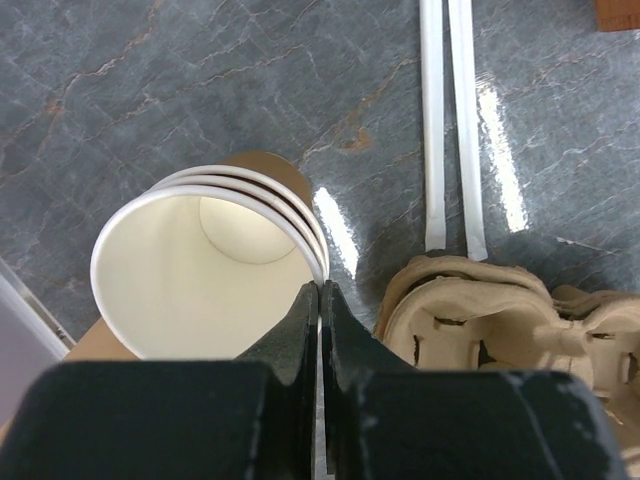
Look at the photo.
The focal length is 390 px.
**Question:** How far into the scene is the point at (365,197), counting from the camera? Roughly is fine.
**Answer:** 10 inches

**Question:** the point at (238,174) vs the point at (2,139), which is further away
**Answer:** the point at (2,139)

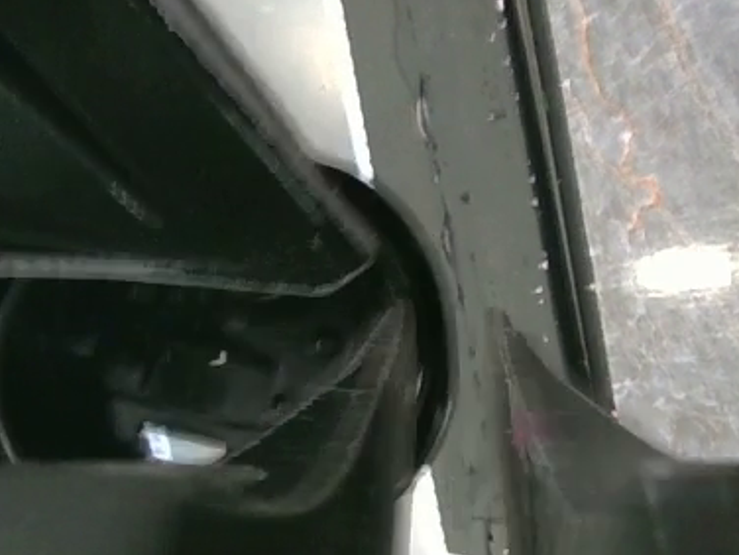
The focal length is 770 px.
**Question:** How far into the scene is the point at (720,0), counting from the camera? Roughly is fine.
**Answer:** 11 inches

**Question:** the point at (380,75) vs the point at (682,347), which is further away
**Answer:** the point at (380,75)

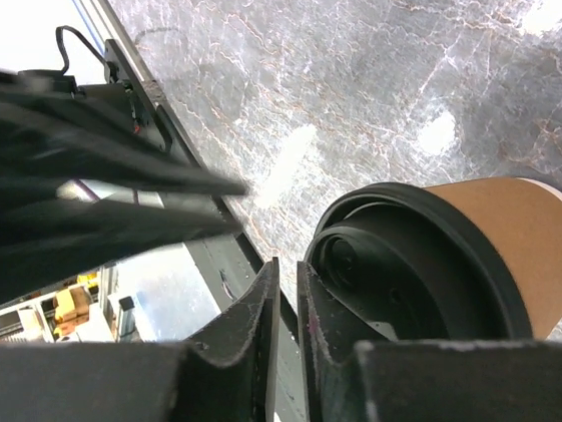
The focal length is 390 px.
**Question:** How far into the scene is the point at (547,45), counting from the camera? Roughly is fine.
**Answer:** 6 inches

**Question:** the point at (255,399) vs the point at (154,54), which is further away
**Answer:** the point at (154,54)

